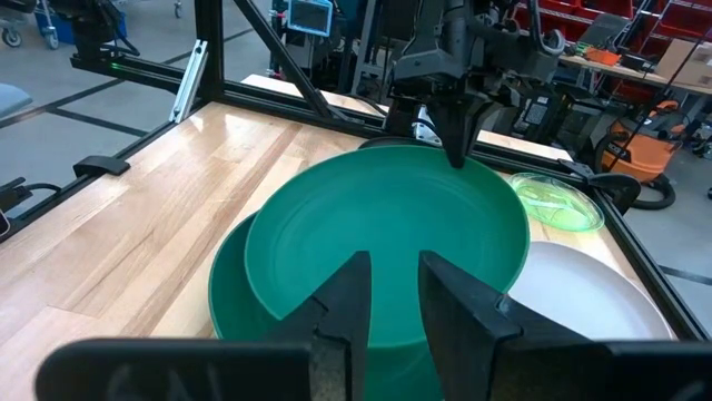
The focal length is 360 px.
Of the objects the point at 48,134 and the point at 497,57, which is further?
the point at 48,134

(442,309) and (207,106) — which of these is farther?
(207,106)

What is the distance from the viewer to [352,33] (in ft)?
9.28

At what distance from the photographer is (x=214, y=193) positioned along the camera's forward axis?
0.46 meters

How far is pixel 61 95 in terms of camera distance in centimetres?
226.8

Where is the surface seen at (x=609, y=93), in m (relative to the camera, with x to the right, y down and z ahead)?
(2.343, -1.029, 3.345)

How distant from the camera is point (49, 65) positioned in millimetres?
2591

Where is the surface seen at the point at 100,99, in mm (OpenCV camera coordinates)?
(-1679, -672, 2326)

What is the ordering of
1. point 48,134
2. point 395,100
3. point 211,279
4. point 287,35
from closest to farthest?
point 211,279 → point 395,100 → point 48,134 → point 287,35

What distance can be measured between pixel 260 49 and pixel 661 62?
3.21 metres

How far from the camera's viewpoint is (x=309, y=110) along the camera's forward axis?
0.69 meters

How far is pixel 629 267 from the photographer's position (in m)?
0.50

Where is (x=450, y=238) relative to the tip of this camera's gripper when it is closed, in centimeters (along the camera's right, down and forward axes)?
(7.4, 1.5, 22.5)

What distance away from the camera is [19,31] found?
2.98m

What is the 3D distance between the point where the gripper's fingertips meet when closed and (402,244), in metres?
0.23

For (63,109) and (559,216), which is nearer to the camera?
(559,216)

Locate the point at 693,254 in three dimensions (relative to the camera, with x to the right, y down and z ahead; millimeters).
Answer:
(1976, 303, 2109)

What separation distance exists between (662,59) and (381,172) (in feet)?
9.99

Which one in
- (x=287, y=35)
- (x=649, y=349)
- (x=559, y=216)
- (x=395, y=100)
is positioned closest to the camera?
(x=649, y=349)

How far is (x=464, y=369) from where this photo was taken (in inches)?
2.83

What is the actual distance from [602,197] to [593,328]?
12.90 inches

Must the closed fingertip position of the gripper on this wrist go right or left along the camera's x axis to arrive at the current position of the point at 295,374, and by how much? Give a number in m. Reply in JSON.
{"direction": "left", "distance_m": 0.017}

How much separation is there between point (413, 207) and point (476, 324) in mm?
300

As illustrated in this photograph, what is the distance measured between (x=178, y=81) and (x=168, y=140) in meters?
0.20

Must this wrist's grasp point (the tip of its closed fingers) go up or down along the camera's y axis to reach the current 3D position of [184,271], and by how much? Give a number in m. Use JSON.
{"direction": "down", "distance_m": 0.049}

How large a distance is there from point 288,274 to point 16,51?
363.7 centimetres

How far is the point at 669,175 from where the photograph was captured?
3.04m
